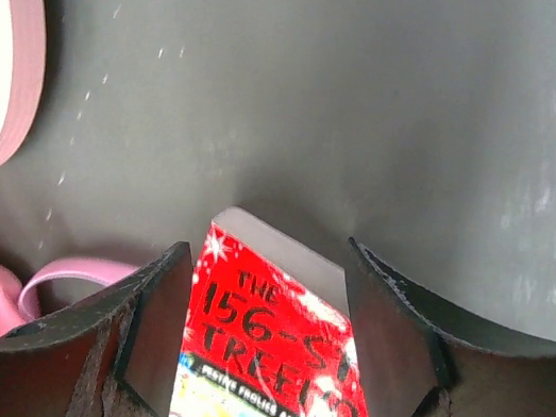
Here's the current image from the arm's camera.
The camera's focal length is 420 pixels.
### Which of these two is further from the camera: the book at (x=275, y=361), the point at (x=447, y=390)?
the book at (x=275, y=361)

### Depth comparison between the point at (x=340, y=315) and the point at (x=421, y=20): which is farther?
the point at (x=340, y=315)

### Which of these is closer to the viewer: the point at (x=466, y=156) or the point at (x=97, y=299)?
the point at (x=97, y=299)

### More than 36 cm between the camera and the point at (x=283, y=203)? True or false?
false

